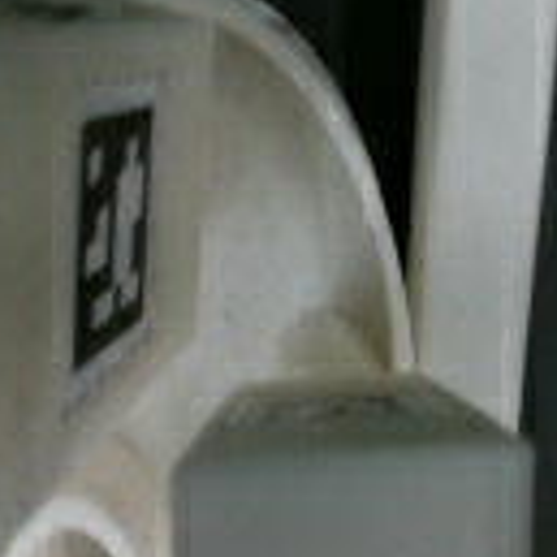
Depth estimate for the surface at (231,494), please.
Depth: 7.1 centimeters.

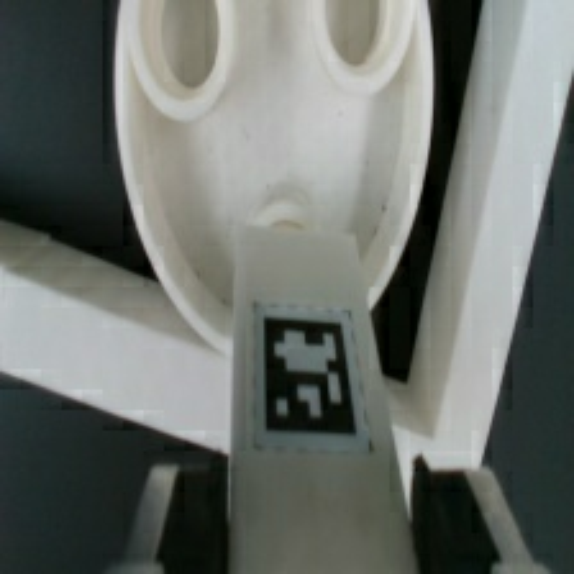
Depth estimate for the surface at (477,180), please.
Depth: 14.1 centimeters.

